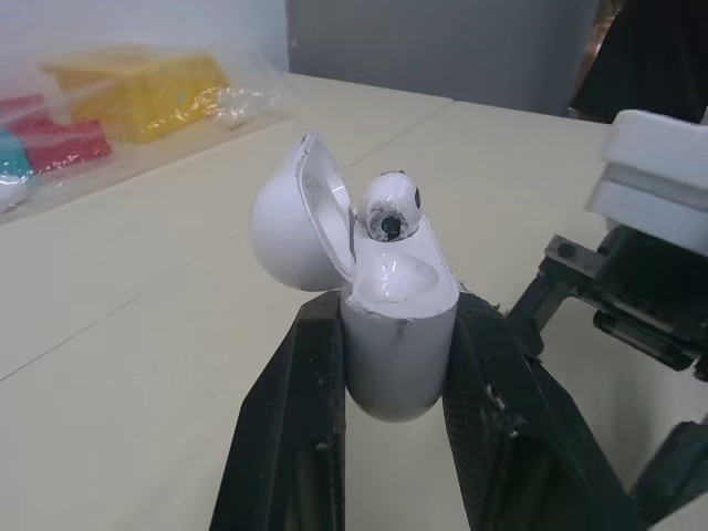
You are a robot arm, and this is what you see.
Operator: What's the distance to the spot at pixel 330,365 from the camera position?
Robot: 0.064 meters
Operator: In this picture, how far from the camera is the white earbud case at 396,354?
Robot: 0.071 meters
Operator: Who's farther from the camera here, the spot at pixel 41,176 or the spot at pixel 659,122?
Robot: the spot at pixel 41,176
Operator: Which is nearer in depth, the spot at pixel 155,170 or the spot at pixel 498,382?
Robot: the spot at pixel 498,382
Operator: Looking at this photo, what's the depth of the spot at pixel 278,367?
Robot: 0.067 meters
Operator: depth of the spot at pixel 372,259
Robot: 0.078 meters
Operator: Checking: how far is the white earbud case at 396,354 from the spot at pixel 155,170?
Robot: 0.389 meters
